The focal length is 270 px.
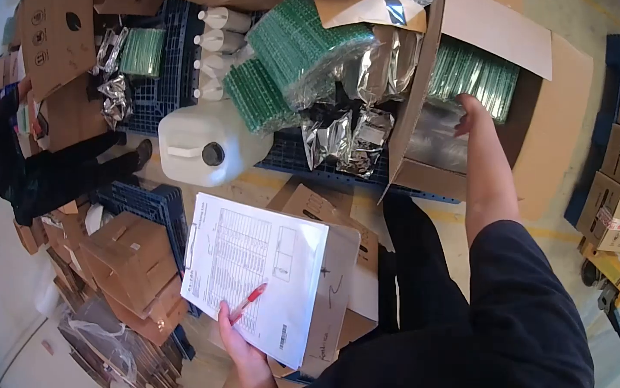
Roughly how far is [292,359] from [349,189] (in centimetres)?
93.6

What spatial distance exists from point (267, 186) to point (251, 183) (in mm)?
85

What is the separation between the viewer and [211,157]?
69.4 centimetres

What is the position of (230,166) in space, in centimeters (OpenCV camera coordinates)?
(-23.8, -8.1, 77.1)

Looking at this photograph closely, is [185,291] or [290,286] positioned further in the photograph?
[185,291]

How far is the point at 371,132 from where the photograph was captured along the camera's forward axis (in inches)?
34.82

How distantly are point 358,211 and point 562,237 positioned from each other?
1230 mm

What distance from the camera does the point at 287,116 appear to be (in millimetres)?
760

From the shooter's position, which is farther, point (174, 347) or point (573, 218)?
point (174, 347)

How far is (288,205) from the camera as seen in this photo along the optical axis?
0.76m

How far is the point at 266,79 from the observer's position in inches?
28.81

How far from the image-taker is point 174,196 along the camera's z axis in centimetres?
147.2

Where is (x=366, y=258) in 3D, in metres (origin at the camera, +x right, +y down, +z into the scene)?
(0.154, 0.181, 0.720)

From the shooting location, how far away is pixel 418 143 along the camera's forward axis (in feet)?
2.37

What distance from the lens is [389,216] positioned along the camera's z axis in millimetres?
1022

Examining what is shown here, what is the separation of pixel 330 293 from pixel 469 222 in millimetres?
204

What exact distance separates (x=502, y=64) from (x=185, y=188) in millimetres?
1593

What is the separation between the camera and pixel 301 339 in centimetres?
33.0

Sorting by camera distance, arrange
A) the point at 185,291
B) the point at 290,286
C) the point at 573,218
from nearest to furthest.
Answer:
the point at 290,286 < the point at 185,291 < the point at 573,218

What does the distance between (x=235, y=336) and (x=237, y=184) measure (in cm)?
108.7

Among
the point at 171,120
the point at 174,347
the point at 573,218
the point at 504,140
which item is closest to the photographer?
the point at 504,140

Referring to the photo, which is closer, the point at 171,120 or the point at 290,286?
the point at 290,286

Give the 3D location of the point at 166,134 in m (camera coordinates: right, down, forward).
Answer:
(-0.450, -0.175, 0.721)
